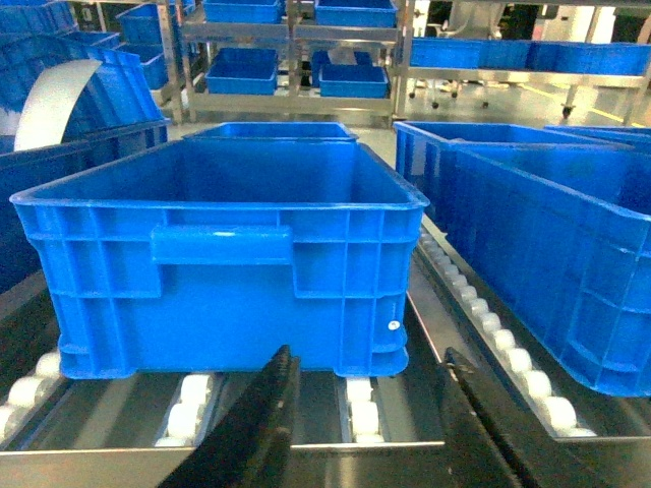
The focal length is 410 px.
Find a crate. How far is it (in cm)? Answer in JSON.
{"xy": [219, 264], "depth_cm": 32.4}
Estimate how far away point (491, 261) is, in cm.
55.3
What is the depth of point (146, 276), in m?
0.326
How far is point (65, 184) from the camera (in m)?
0.358
